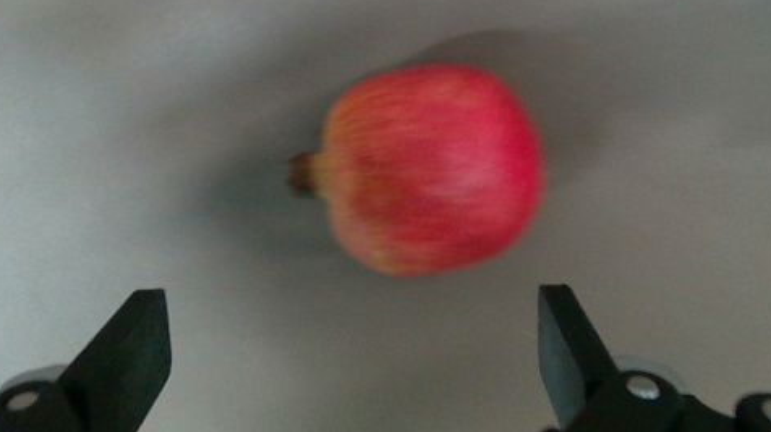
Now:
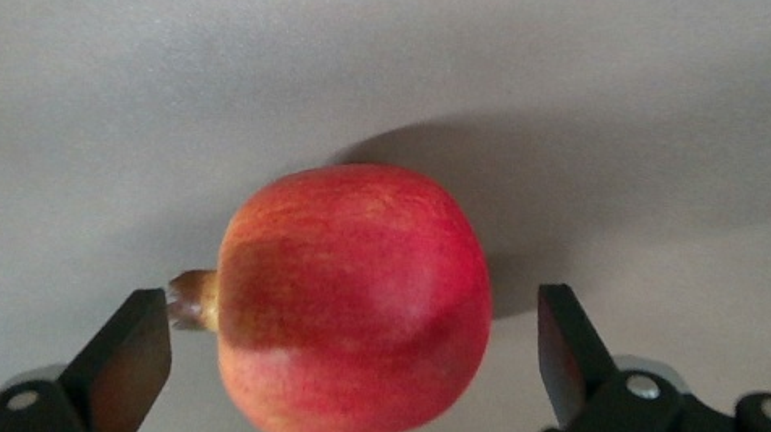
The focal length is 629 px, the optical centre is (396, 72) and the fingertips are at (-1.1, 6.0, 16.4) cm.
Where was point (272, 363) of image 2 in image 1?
[371, 209]
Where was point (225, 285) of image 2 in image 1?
[330, 157]
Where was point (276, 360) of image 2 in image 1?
[374, 207]
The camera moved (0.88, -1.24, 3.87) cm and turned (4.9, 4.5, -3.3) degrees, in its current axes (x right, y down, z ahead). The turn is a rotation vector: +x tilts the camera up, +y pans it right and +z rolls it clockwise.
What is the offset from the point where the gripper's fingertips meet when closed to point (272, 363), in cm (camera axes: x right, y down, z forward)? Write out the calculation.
Match in image 1: (371, 209)
Lens distortion: small
With the camera's turn undone = (371, 209) rotated by (-4.9, -4.5, 3.3) degrees = (310, 265)
Shift in y = 265 - 363 = -98 px
Pixels from centre = 265 - 72 = 193 px
Depth = (focal length * move down - pixels from centre * move ahead) / shift = (629 * (-1.24) - 193 * 3.87) / (-98) = (-779.96 - 746.91) / (-98) = -1526.87 / (-98) = 15.6 cm
Right of the camera = (x - centre x) * depth / focal length = (272 - 396) * 15.6 / 629 = -3.1 cm
Down from the camera = (y - centre y) * depth / focal length = (363 - 72) * 15.6 / 629 = 7.2 cm
Offset = (right, down, depth) - fingertips = (-3.1, 7.2, 15.6) - (-1.1, 6.0, 16.4) = (-2.0, 1.2, -0.8) cm
If I closed now, would that point be between the fingertips? maybe
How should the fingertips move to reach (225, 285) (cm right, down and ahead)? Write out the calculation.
Match in image 1: (330, 157)
Lens distortion: small
With the camera's turn undone = (330, 157) rotated by (-4.9, -4.5, 3.3) degrees = (272, 208)
Shift in y = 208 - 285 = -77 px
Pixels from centre = 208 - 72 = 136 px
Depth = (focal length * move down - pixels from centre * move ahead) / shift = (629 * (-1.24) - 136 * 3.87) / (-77) = (-779.96 - 526.32) / (-77) = -1306.28 / (-77) = 17.0 cm
Right of the camera = (x - centre x) * depth / focal length = (225 - 396) * 17.0 / 629 = -4.6 cm
Down from the camera = (y - centre y) * depth / focal length = (285 - 72) * 17.0 / 629 = 5.8 cm
Offset = (right, down, depth) - fingertips = (-4.6, 5.8, 17.0) - (-1.1, 6.0, 16.4) = (-3.5, -0.2, 0.6) cm
If I closed now, would that point be between the fingertips? maybe
